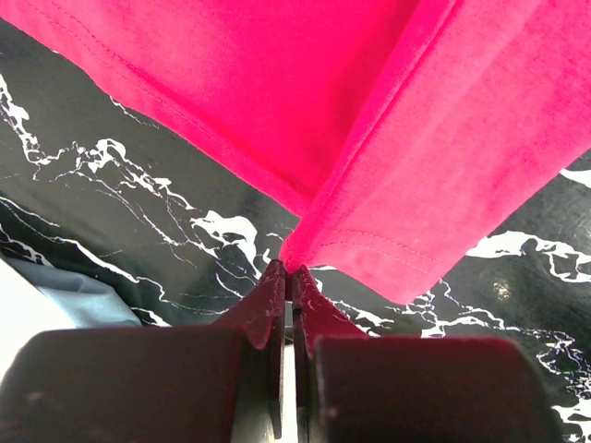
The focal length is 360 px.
Any idea how far the spot at pixel (93, 193) is from the spot at pixel (400, 304) in inches? Number only. -> 7.7
If I'm looking through this camera, how far away is the spot at pixel (400, 304) in inches? Number only. -> 8.3
How long would a straight line from the spot at pixel (449, 32) to the spot at pixel (403, 65) be in inches? Number only. -> 0.7
How far away does the spot at pixel (138, 380) sit from the point where this was shot in inches? Number only. -> 1.2
Is the spot at pixel (93, 193) or the spot at pixel (403, 65) the nearer one? -> spot at pixel (403, 65)
Compare the spot at pixel (449, 32) with the spot at pixel (351, 78): which one is closer to the camera? -> spot at pixel (449, 32)
What's the distance to the spot at pixel (22, 243) from the camera position in inches? Number only. -> 10.4
